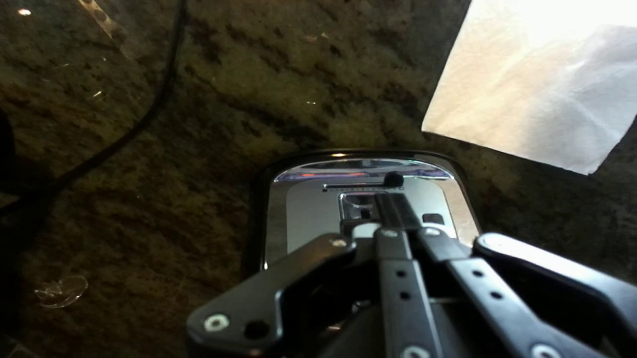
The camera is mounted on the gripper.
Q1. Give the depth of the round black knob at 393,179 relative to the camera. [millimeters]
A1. Approximately 251mm.

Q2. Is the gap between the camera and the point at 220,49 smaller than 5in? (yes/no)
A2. No.

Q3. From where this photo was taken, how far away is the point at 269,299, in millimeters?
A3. Maybe 94mm.

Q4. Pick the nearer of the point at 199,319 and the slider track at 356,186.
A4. The point at 199,319 sits closer.

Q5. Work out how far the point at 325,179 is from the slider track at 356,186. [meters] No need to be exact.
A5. ~0.02m

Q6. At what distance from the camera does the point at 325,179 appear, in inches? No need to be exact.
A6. Its depth is about 10in.

